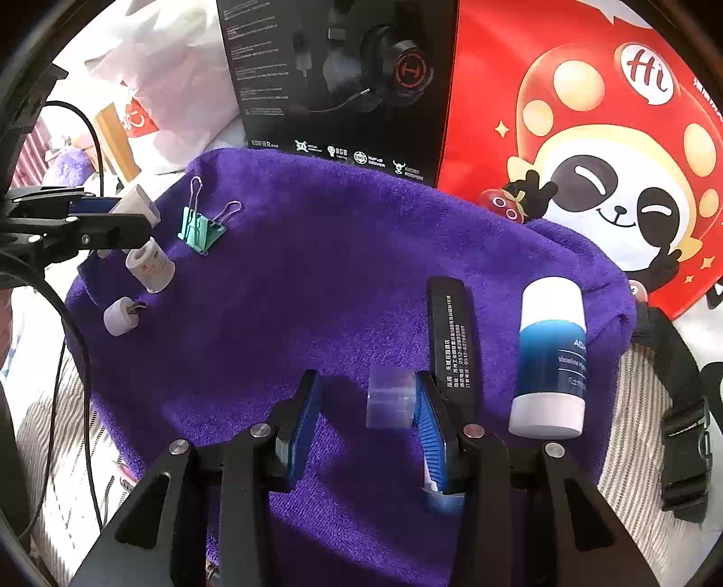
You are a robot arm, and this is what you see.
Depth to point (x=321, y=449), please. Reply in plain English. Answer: Roughly 112 millimetres from the viewpoint.
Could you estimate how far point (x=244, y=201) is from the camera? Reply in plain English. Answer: I'd say 198 millimetres.
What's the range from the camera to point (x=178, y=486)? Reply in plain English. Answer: Approximately 47 millimetres.
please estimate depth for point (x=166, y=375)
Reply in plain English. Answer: 129 millimetres, roughly.
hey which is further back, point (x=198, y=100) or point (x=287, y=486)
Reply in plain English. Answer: Point (x=198, y=100), it's more distant.
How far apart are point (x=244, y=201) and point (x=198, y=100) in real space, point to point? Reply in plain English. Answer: Somewhere around 141 millimetres.
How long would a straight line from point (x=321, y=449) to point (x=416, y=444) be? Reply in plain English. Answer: Estimated: 43 millimetres.
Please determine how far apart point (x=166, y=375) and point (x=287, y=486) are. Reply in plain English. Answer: 118 millimetres or so.
